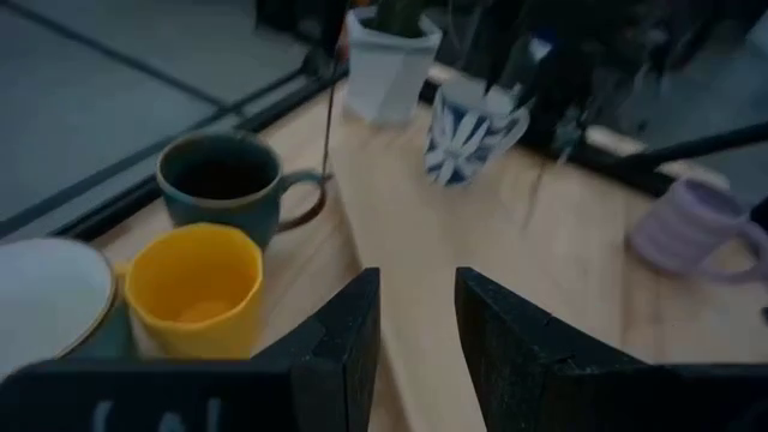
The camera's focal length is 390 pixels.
From the tips of the fingers, how far is it to the smooth blue mug seen at 225,184?
1) 16.0 cm
2) 115.8 cm
3) 59.8 cm
4) 30.9 cm
4) 30.9 cm
How far ahead, along the approach direction, is the handle seen at 307,175 from the gripper fingers?
1) 16.4 cm
2) 36.3 cm
3) 24.4 cm
4) 54.1 cm
3) 24.4 cm
Could you work out how far sideways the hand needs to shift to line up with the handle seen at 307,175?
1) right 8.2 cm
2) left 8.2 cm
2) left 8.2 cm
